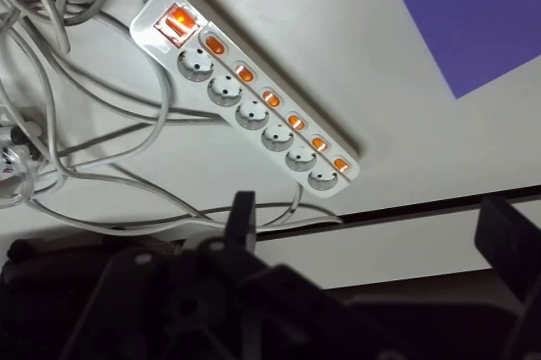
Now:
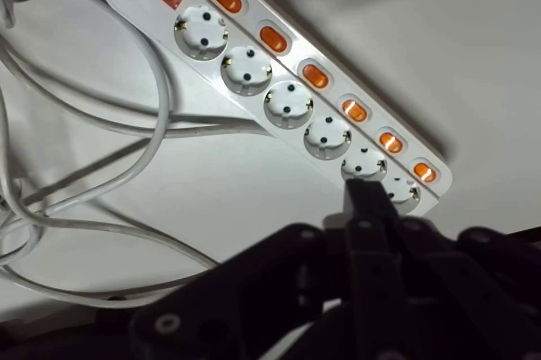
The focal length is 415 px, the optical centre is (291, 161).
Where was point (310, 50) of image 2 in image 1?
[268, 82]
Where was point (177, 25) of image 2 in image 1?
[179, 56]
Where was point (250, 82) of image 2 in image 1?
[227, 95]
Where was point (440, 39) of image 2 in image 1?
[360, 77]
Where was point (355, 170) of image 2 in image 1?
[296, 158]
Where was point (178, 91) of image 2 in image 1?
[175, 92]
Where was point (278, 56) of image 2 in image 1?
[247, 83]
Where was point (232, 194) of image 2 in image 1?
[209, 164]
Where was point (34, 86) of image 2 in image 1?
[72, 81]
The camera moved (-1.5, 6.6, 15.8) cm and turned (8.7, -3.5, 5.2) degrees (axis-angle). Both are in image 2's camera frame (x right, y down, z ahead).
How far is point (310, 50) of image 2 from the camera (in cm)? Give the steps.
In image 1: (268, 82)
Lens distortion: small
With the camera's turn undone = (268, 82) rotated by (-8.7, 3.5, -5.2) degrees = (289, 147)
Parallax in y = 147 - 50 = 97 px
Pixels from centre = 147 - 161 = -14 px
Depth = (focal length * move down - pixels from centre * move ahead) / parallax = (415 * 6.6 - (-14) * 15.8) / 97 = (2739 - (-221.2)) / 97 = 2960.2 / 97 = 30.5 cm
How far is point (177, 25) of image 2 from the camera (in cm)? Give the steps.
In image 1: (179, 56)
Lens distortion: small
With the camera's turn undone = (179, 56) rotated by (-8.7, 3.5, -5.2) degrees = (202, 131)
Parallax in y = 131 - 25 = 106 px
Pixels from centre = 131 - 161 = -30 px
Depth = (focal length * move down - pixels from centre * move ahead) / parallax = (415 * 6.6 - (-30) * 15.8) / 106 = (2739 - (-474)) / 106 = 3213 / 106 = 30.3 cm
